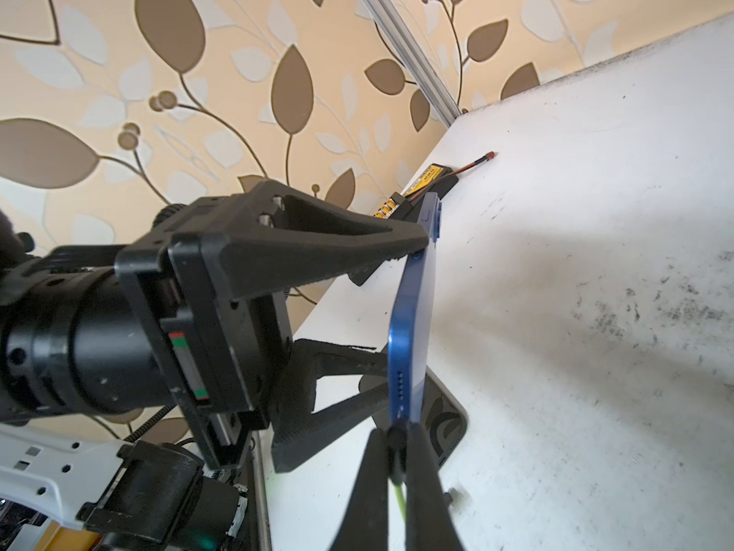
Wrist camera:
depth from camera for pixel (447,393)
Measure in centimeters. around 28.2 centimetres
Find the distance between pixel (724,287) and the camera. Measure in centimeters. around 17.6 centimetres
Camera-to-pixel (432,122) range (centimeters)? around 76.1 centimetres
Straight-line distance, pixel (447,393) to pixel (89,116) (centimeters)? around 66.0 centimetres
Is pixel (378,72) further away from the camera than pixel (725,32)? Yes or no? yes
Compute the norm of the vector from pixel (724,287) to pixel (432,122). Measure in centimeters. around 69.3 centimetres
